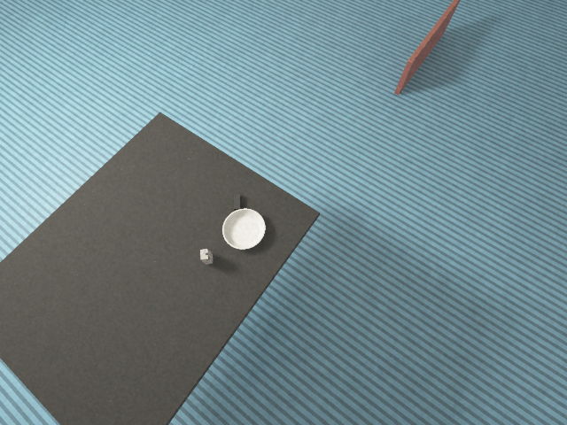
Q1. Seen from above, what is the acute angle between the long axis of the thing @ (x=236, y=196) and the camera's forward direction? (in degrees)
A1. 1 degree.

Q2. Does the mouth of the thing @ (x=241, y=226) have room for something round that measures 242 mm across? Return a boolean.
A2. False

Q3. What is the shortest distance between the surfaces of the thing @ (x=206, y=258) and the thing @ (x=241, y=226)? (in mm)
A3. 59 mm.

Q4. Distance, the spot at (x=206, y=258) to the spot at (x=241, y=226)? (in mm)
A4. 166 mm.

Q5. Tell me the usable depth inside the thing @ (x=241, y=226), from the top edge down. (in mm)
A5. 21 mm.

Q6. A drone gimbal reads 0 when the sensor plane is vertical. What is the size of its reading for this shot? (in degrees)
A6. 68 degrees.

